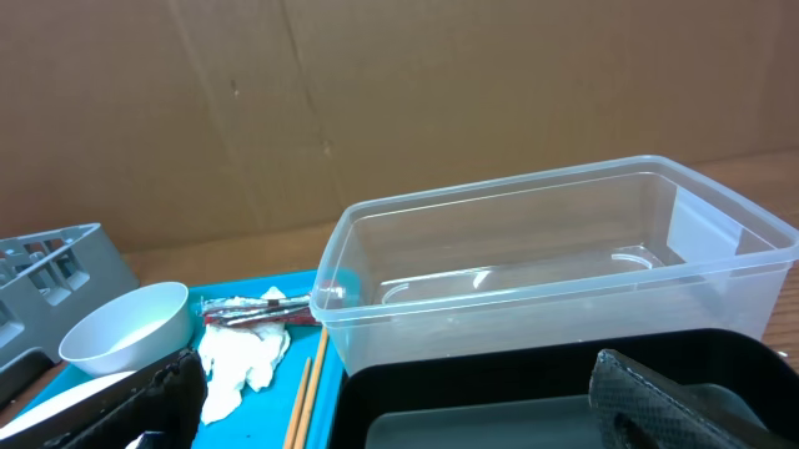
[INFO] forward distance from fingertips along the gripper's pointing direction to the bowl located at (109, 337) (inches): 10.0
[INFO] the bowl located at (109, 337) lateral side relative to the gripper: left
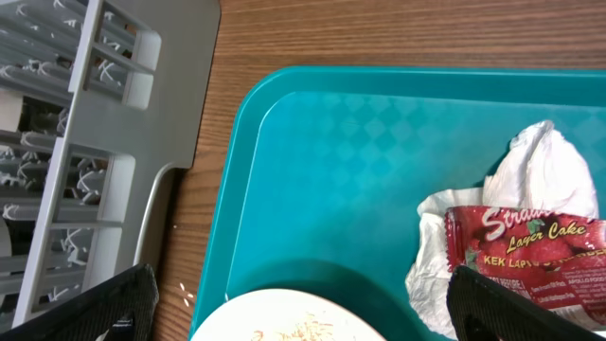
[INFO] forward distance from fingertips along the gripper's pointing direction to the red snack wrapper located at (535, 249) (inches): 1.6
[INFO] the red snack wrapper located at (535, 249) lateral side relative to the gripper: right
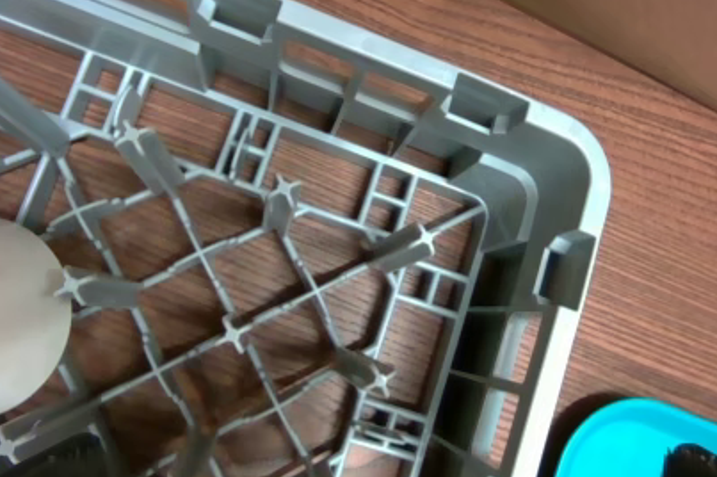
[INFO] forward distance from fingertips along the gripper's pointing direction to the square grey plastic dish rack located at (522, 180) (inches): 6.9
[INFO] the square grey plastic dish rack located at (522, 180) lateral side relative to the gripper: right
